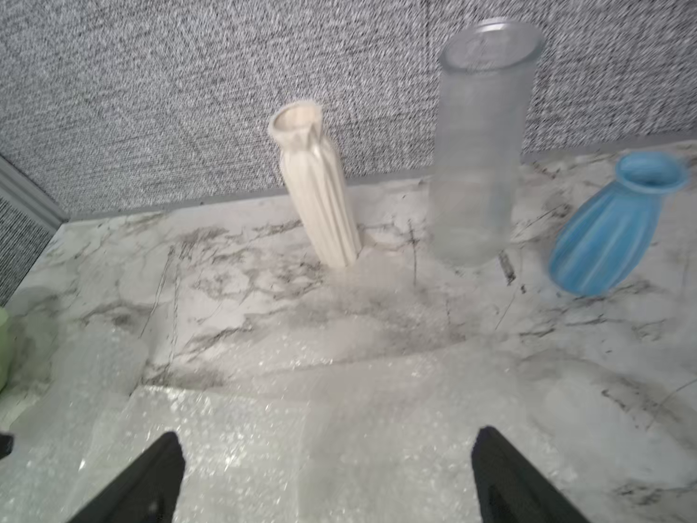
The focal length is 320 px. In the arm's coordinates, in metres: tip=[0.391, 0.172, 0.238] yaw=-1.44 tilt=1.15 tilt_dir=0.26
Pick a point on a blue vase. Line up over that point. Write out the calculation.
Blue vase: at (604, 238)
Spot straight below the gripper: (394, 513)
Offset right in the image ≈ 0.198 m
Offset up in the image ≈ 0.160 m
Image right, in the arm's axes = (cos(yaw), sin(yaw)) = (cos(-1.44), sin(-1.44)) = (0.130, -0.991)
Image up, in the arm's axes = (-sin(yaw), cos(yaw)) = (0.991, 0.130)
Move = offset right × image right + offset up × image up = 0.198 × (0.130, -0.991) + 0.160 × (0.991, 0.130) = (0.184, -0.175) m
New position = tip + move = (0.391, 0.172) + (0.184, -0.175) = (0.575, -0.003) m
Length of the move = √(0.184² + (-0.175)²) = 0.254 m
Lined up before the move (within 0.02 m)? 0.254 ≥ 0.02, so no
